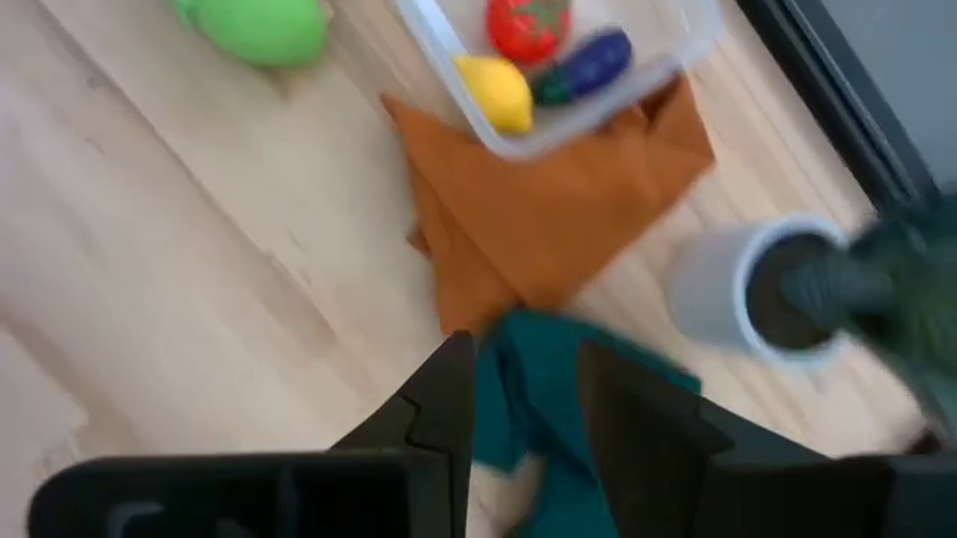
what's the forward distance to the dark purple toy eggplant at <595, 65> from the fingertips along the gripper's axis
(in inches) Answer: Around 9.6 in.
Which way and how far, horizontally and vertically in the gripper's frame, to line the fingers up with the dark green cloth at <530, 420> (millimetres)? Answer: Right: 24 mm / down: 140 mm.
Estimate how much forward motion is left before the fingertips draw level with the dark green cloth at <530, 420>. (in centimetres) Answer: Around 16.0 cm.
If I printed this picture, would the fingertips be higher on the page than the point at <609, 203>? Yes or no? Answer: No.
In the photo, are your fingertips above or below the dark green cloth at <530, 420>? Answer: Above.
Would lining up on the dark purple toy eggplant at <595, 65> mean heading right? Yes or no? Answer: Yes.
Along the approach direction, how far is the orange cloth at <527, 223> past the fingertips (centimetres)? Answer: Around 18.1 cm.
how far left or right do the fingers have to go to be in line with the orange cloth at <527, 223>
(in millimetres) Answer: Right: 19 mm.
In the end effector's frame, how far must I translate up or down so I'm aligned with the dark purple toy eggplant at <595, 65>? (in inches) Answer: Up: 2.8 in.
